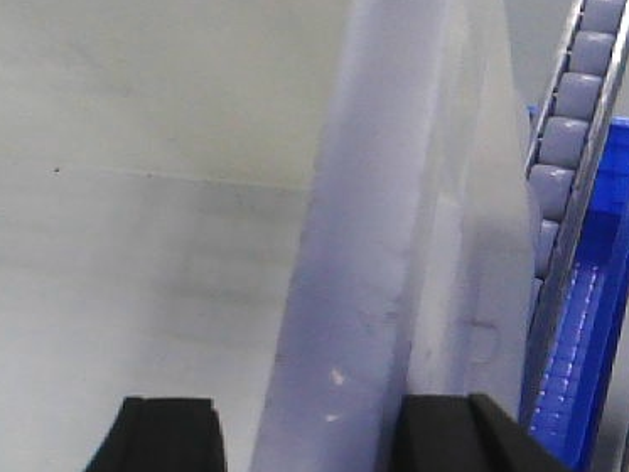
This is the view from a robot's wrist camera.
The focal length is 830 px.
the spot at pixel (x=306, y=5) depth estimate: 9.7 inches
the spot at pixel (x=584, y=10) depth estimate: 20.6 inches
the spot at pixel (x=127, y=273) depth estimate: 14.4 inches
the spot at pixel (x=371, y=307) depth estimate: 4.1 inches
